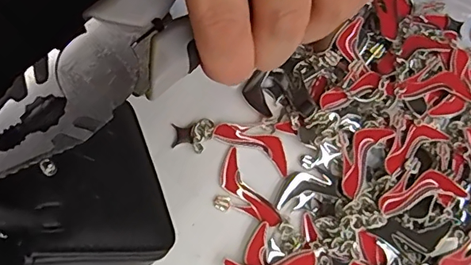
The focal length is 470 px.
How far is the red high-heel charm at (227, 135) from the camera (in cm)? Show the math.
Edges: (172, 126), (286, 156)
Actual size ≈ 6.7 cm
Size in pixels = √((286 - 172)² + (156 - 126)²) = 118 px
Depth = focal length · actual size / size in pixels = 470 · 6.7 / 118 = 26.7 cm
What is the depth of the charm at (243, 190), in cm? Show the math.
Edges: (227, 150), (277, 225)
Actual size ≈ 4.9 cm
Size in pixels = √((277 - 227)² + (225 - 150)²) = 90 px
Depth = focal length · actual size / size in pixels = 470 · 4.9 / 90 = 25.6 cm
